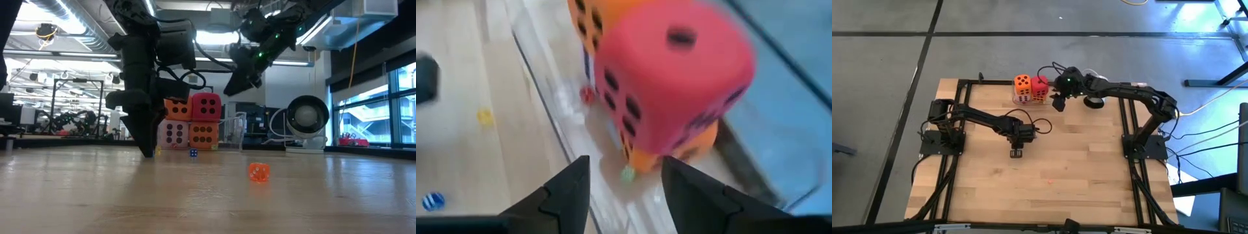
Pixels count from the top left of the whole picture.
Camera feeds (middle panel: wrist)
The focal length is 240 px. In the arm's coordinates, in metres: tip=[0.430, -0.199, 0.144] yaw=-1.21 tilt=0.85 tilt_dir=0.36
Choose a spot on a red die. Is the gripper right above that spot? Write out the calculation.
Red die: at (673, 65)
Where the gripper would land: (615, 214)
Error right in the picture ≈ 0.025 m
Error up in the picture ≈ 0.054 m
Picture right, in the arm's axes = (cos(yaw), sin(yaw)) = (cos(-1.21), sin(-1.21)) = (0.353, -0.936)
Picture up, in the arm's axes = (-sin(yaw), cos(yaw)) = (0.936, 0.353)
Move = error right × picture right + error up × picture up = 0.025 × (0.353, -0.936) + 0.054 × (0.936, 0.353) = (0.059, -0.004) m
New position = tip + move = (0.430, -0.199) + (0.059, -0.004) = (0.489, -0.203) m
Distance to move = √(0.059² + (-0.004)²) = 0.059 m
Lined up (within 0.02 m)? 0.059 ≥ 0.02, so no
